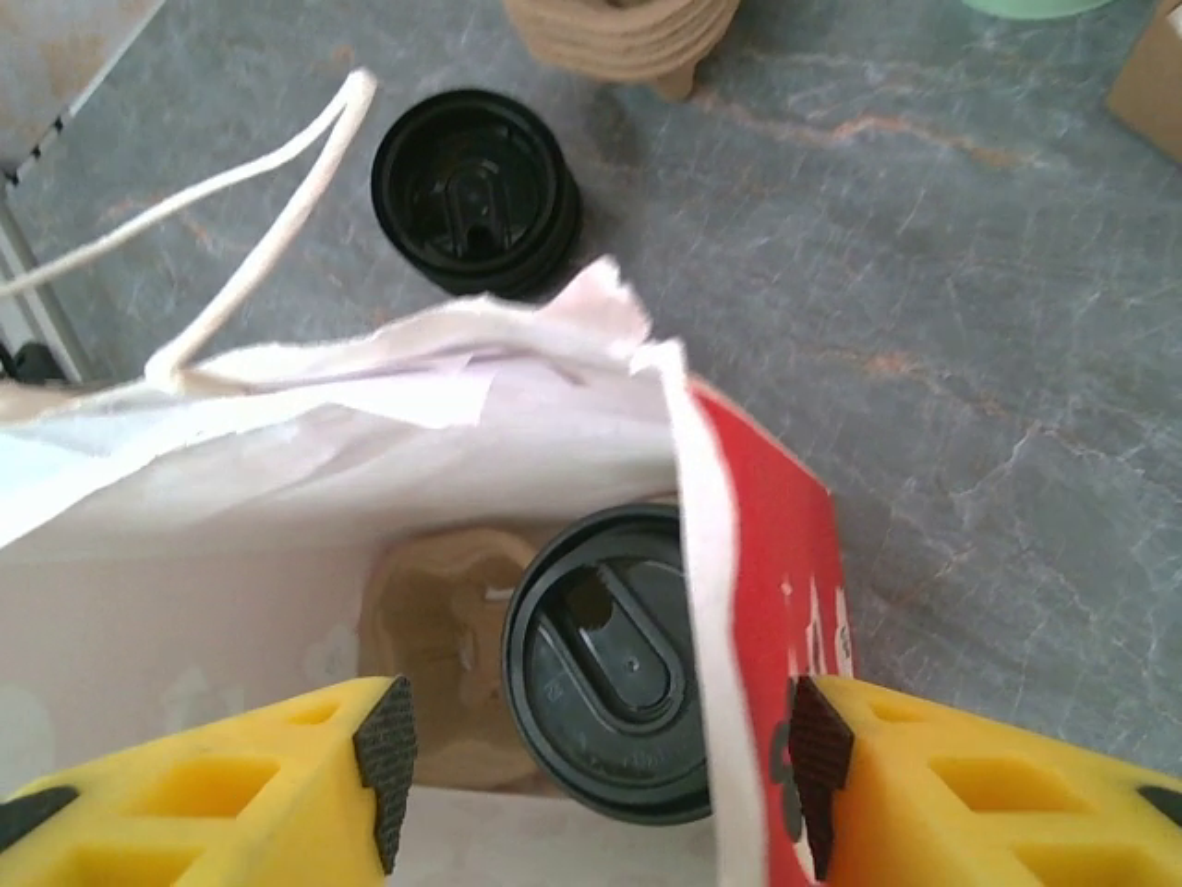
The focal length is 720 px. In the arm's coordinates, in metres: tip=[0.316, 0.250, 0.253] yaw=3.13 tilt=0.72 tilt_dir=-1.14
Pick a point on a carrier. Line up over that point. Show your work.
Carrier: pixel (446, 638)
Going straight down, the gripper lands at: (791, 611)
Error right in the picture ≈ -0.164 m
Error up in the picture ≈ -0.015 m
Picture right, in the arm's axes = (cos(yaw), sin(yaw)) = (cos(3.13), sin(3.13)) = (-1.000, 0.012)
Picture up, in the arm's axes = (-sin(yaw), cos(yaw)) = (-0.012, -1.000)
Move = error right × picture right + error up × picture up = -0.164 × (-1.000, 0.012) + (-0.015) × (-0.012, -1.000) = (0.164, 0.013) m
Target = tip + move = (0.316, 0.250) + (0.164, 0.013) = (0.480, 0.263) m
Distance to move = √(0.164² + 0.013²) = 0.165 m
Lined up before moving (within 0.02 m)? 0.165 ≥ 0.02, so no
